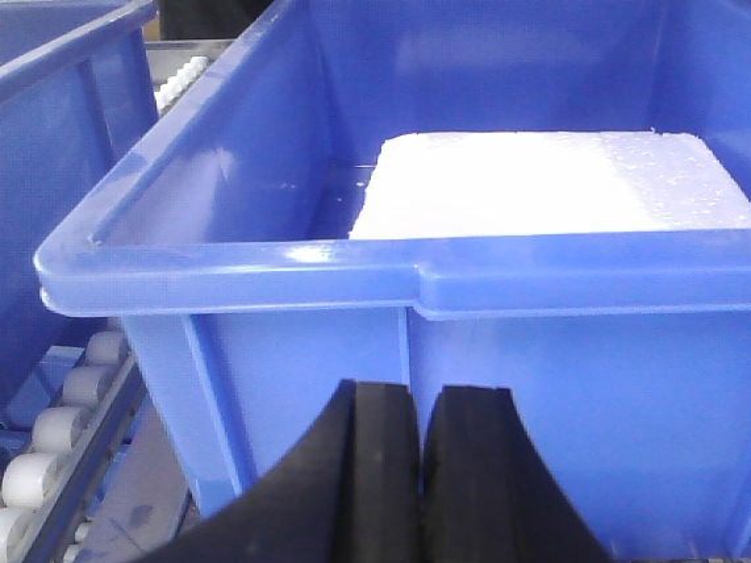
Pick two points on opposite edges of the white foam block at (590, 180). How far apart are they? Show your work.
Actual size ~ 24.5 cm
Opposite edges: (367, 187), (730, 176)
Size in the image = sqrt((730 - 367)**2 + (187 - 176)**2) = 363 px
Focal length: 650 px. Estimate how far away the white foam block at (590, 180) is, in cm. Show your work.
Distance = focal length * actual size / size in the image = 650 * 24.5 / 363 = 43.9 cm
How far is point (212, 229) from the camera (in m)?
0.292
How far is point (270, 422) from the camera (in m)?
0.237
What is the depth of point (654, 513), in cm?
26.6
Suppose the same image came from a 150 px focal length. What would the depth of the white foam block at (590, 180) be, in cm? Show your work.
Distance = focal length * actual size / size in the image = 150 * 24.5 / 363 = 10.1 cm
